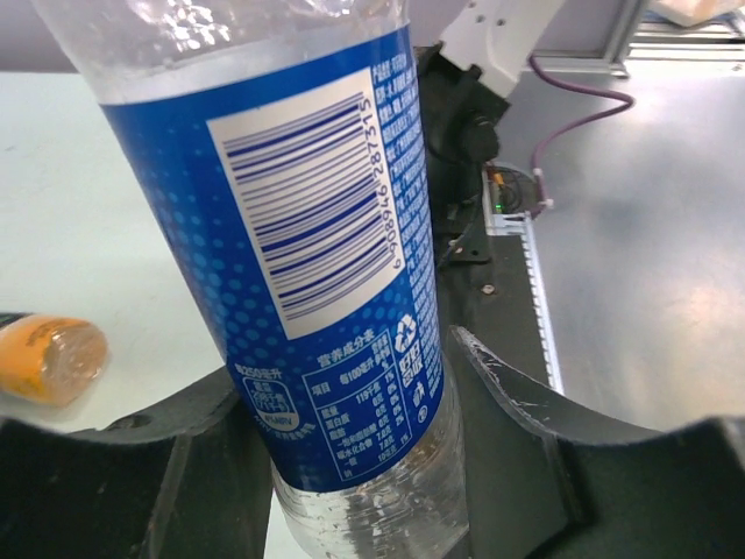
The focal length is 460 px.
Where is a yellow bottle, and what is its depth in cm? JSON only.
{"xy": [52, 355], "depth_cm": 33.8}
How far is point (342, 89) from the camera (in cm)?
6.1
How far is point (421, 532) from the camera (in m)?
0.109
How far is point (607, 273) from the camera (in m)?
0.440
